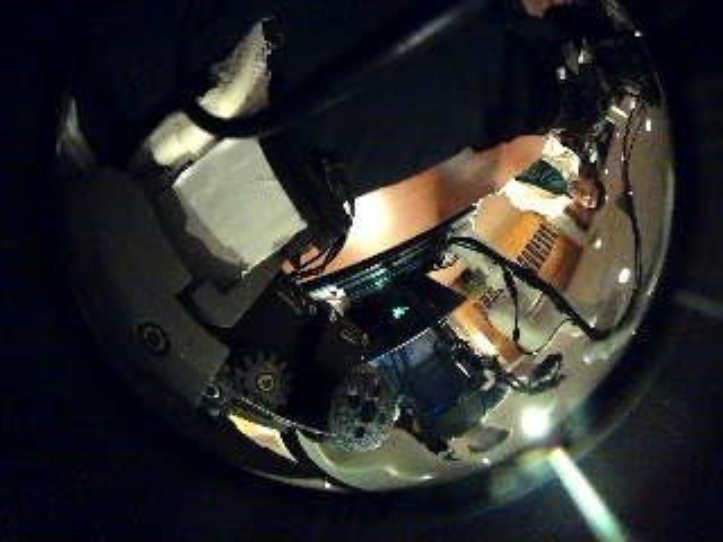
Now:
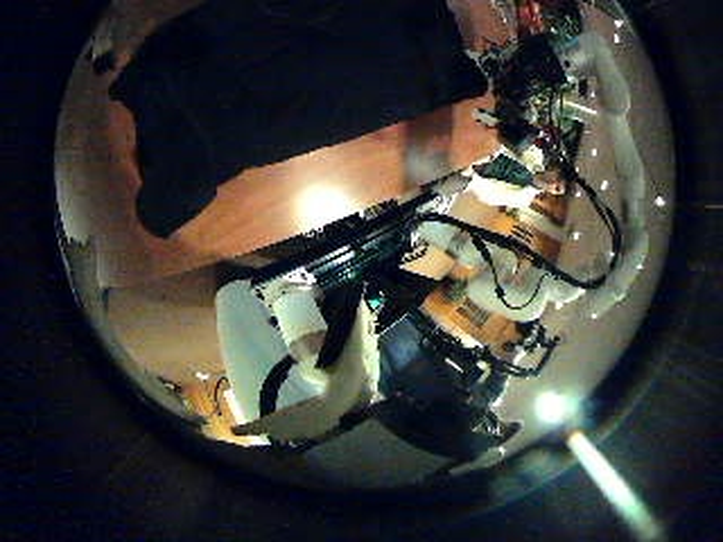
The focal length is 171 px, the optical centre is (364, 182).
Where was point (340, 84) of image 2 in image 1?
[392, 124]
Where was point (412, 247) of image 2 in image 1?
[441, 259]
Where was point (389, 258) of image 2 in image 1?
[417, 270]
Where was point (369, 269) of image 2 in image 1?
[396, 281]
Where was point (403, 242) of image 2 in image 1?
[433, 255]
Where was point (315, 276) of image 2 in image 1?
[344, 291]
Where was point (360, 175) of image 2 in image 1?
[403, 213]
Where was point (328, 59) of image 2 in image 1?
[379, 91]
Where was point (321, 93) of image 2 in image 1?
[369, 139]
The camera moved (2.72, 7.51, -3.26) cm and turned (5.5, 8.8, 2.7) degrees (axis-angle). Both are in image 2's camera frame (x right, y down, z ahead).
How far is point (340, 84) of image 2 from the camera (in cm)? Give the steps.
Same point in image 1: (392, 124)
Lens distortion: too large to triangulate
Depth: about 17.5 cm
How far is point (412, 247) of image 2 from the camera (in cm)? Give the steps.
Same point in image 1: (441, 259)
Lens distortion: too large to triangulate
Depth: about 55.6 cm
